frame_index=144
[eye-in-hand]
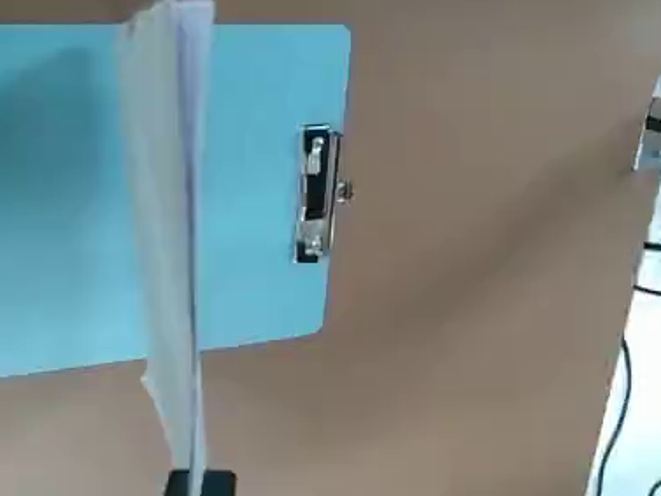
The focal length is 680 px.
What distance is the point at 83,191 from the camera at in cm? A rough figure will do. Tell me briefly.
Maybe 40 cm.

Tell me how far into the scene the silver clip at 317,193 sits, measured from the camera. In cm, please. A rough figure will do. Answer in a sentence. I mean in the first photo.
Its depth is about 47 cm.

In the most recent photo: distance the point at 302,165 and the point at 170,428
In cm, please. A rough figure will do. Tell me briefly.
Just about 32 cm.

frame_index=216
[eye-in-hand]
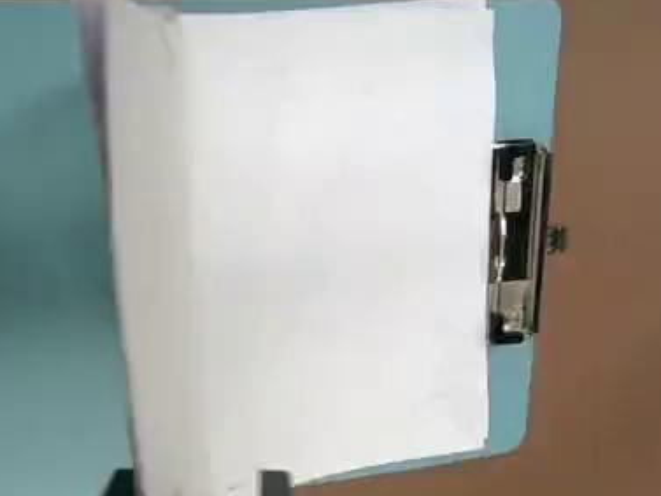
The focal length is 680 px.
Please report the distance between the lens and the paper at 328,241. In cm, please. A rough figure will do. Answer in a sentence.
I'd estimate 31 cm.

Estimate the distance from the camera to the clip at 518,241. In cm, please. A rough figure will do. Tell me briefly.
34 cm or so.

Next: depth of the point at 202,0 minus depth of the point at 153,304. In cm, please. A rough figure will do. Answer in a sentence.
My estimate is 13 cm.

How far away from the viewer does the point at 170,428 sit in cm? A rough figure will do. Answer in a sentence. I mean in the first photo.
It's 15 cm away.

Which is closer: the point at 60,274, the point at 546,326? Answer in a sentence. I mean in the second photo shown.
The point at 60,274 sits closer.

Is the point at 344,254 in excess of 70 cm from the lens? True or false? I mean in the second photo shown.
False

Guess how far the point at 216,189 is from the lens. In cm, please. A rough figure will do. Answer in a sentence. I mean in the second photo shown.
The depth is 29 cm.

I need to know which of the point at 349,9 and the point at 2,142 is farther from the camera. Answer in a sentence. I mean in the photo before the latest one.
The point at 349,9 is the more distant one.

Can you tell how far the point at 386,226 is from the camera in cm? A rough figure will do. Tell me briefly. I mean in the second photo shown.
About 31 cm.

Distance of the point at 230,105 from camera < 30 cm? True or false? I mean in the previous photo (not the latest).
False

